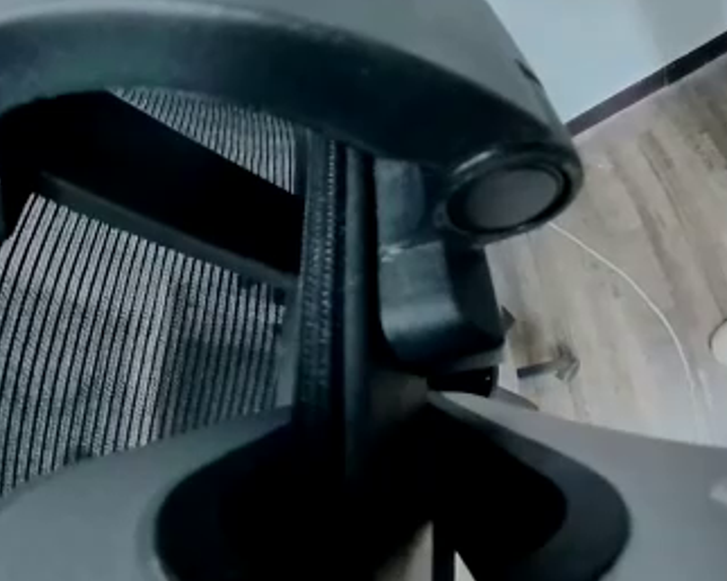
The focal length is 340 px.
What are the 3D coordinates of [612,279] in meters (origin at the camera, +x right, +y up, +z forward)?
(0.643, 0.011, 0.768)

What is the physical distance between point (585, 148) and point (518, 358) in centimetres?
65.6

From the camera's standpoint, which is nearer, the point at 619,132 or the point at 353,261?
the point at 353,261

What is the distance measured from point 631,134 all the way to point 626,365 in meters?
0.63

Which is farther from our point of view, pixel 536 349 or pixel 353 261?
pixel 536 349

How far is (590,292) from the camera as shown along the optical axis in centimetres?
80.7

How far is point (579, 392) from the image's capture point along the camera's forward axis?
79.2cm

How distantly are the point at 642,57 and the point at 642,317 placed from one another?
2.230ft

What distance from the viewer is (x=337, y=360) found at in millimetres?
78

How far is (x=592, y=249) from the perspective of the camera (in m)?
0.81

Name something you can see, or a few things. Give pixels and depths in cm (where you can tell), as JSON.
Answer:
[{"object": "curved headrest bracket", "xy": [226, 35], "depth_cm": 3.8}, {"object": "backrest", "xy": [330, 319]}]

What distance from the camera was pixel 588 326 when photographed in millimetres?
802

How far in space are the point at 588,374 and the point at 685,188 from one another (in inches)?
21.12

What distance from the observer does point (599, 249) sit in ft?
2.63

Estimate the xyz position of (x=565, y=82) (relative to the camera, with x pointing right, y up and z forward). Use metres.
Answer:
(0.539, 0.532, 0.712)

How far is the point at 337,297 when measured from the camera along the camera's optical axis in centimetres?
7.9

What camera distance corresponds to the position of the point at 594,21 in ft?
1.81
